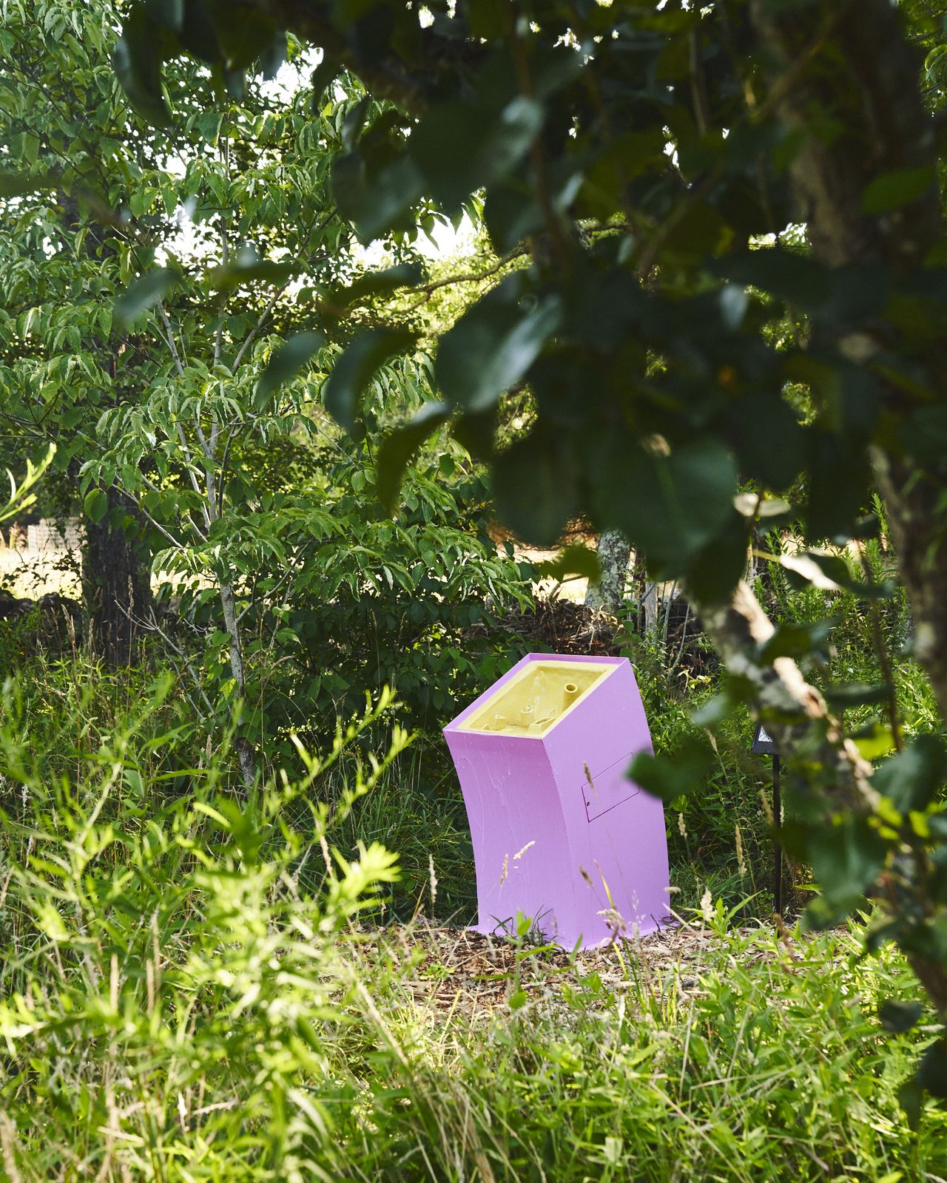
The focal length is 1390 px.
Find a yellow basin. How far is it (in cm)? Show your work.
Position in the image: (536, 698)
Endpoints: (459, 730), (613, 665)
Span in the image = √((613 - 459)² + (730 - 665)²) = 167 px
Real span ≈ 58.6 cm
Distance from the camera = focal length × real span / span in the image = 1390 × 58.6 / 167 = 487.7 cm
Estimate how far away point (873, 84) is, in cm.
208.8
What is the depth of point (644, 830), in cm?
470.9
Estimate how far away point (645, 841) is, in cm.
471.3
